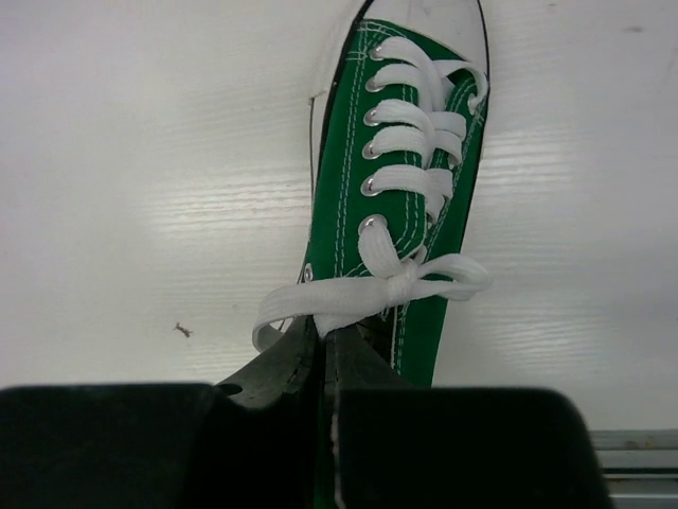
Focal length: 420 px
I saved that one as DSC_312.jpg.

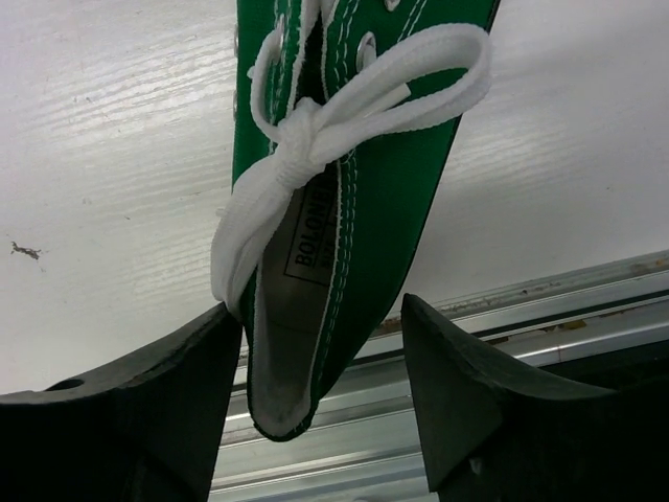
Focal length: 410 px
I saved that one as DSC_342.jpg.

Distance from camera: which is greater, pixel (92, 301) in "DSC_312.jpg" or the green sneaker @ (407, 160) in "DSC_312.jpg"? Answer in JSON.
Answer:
{"result": "pixel (92, 301) in \"DSC_312.jpg\""}
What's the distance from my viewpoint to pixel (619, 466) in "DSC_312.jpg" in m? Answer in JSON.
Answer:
{"result_m": 0.237}
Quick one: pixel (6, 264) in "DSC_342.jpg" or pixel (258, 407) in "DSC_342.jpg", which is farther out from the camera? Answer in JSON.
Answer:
{"result": "pixel (6, 264) in \"DSC_342.jpg\""}
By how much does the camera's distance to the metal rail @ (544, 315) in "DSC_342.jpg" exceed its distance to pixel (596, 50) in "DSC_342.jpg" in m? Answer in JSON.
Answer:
{"result_m": 0.046}
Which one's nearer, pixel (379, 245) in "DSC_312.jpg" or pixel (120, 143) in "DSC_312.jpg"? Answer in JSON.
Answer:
{"result": "pixel (379, 245) in \"DSC_312.jpg\""}
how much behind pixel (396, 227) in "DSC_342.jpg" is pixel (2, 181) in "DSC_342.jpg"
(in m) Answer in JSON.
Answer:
{"result_m": 0.043}
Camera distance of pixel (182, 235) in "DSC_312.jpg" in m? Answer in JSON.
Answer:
{"result_m": 0.272}
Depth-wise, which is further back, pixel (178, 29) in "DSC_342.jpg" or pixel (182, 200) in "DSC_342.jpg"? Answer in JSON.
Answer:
{"result": "pixel (182, 200) in \"DSC_342.jpg\""}
